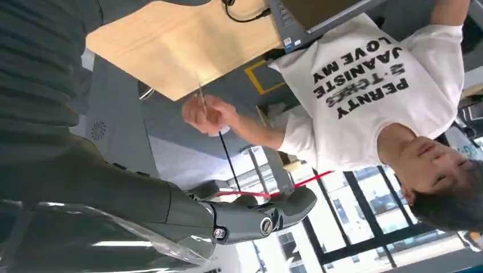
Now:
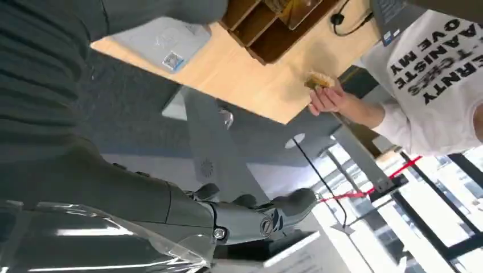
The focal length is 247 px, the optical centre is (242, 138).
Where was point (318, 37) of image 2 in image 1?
[207, 12]
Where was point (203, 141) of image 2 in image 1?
[104, 101]
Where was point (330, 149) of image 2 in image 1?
[252, 149]
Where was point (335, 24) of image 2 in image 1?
[226, 4]
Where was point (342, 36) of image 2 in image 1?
[238, 22]
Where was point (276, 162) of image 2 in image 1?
[197, 148]
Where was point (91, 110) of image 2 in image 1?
out of view
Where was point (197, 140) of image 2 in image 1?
[97, 99]
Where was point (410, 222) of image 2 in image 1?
[302, 228]
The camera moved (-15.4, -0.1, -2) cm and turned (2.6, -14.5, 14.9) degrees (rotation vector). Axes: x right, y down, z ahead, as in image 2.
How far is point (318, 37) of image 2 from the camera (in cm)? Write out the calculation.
Same point in image 1: (207, 12)
Lens distortion: small
With the camera's turn undone = (207, 12) rotated by (-2.6, 14.5, -14.9) degrees = (241, 33)
Shift in x = 241 − 318 = -77 px
Pixels from centre = 241 − 242 = -1 px
Depth = (focal length × move right − pixels from centre × move ahead) / shift = (247 × (-15.4) − (-1) × (-2)) / (-77) = (-3803.8 − 2) / (-77) = -3805.8 / (-77) = 49.4 cm
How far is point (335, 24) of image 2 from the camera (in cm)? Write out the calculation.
Same point in image 1: (226, 4)
Lens distortion: small
With the camera's turn undone = (226, 4) rotated by (-2.6, 14.5, -14.9) degrees = (256, 19)
Shift in x = 256 − 335 = -79 px
Pixels from centre = 256 − 242 = 14 px
Depth = (focal length × move right − pixels from centre × move ahead) / shift = (247 × (-15.4) − 14 × (-2)) / (-79) = (-3803.8 − (-28)) / (-79) = -3775.8 / (-79) = 47.8 cm
